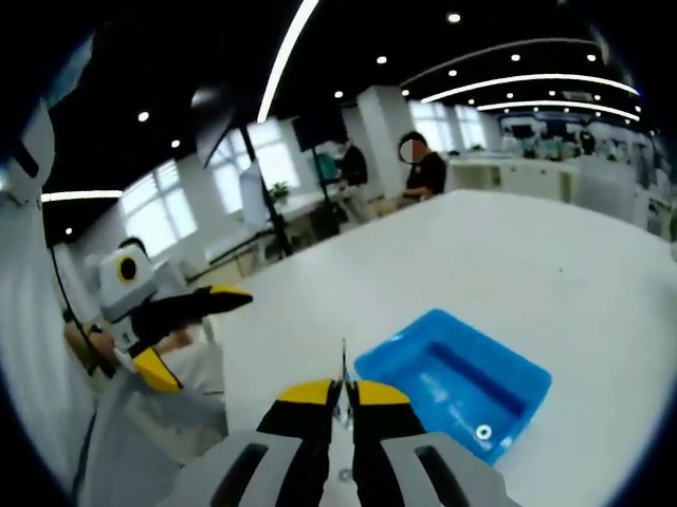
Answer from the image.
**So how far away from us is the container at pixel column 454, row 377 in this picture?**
Its depth is about 0.21 metres.

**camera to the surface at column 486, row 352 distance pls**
0.19 metres or so.

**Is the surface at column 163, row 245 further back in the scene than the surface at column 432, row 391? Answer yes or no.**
Yes.

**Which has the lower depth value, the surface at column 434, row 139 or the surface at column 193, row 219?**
The surface at column 193, row 219 is the nearer one.

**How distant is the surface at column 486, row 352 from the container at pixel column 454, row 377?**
That's roughly 0.05 metres.

